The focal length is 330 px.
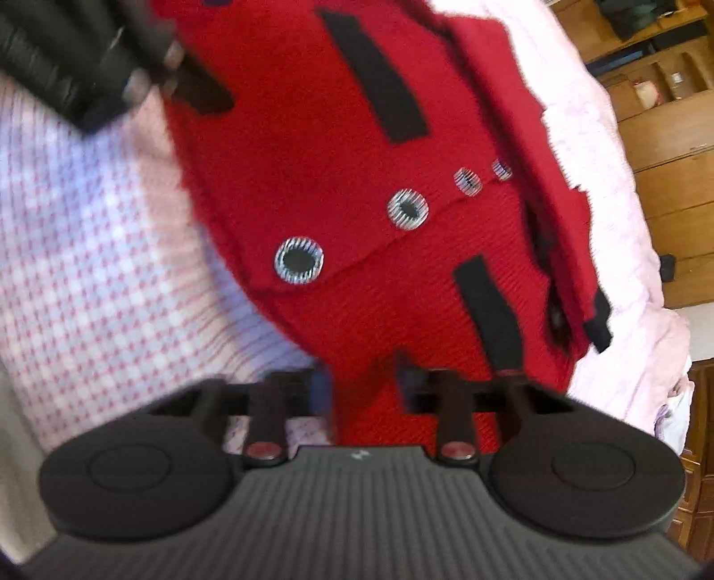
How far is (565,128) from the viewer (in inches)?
17.66

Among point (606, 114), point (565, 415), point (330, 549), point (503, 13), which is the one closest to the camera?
point (330, 549)

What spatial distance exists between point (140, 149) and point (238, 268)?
6.9 centimetres

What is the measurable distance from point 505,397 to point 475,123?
0.25 metres

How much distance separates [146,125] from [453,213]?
0.607ft

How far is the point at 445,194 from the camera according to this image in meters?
0.21

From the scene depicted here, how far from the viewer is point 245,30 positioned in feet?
0.46

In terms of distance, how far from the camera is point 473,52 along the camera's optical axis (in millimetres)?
259

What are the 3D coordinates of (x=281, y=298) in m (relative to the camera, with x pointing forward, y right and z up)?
(0.143, -0.035, -0.007)

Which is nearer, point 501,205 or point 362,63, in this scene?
point 362,63

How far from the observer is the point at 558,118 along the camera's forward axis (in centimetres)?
44.1

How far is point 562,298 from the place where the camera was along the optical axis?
27.5cm

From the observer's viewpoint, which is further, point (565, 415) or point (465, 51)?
point (465, 51)

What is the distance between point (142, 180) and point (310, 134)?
87 mm

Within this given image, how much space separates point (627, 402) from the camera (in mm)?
427

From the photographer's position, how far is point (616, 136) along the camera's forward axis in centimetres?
96.5

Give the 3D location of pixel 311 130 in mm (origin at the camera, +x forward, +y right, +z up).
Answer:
(159, -26, 79)

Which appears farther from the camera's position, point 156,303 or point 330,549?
point 156,303

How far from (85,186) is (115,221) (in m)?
0.02

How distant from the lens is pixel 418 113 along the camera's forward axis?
211 millimetres

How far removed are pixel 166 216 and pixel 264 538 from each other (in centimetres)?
12.2

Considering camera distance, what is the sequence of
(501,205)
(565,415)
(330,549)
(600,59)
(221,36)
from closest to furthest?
(330,549) < (565,415) < (221,36) < (501,205) < (600,59)

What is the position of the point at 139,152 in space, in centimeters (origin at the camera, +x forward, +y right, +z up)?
(10.8, -9.3, 5.4)
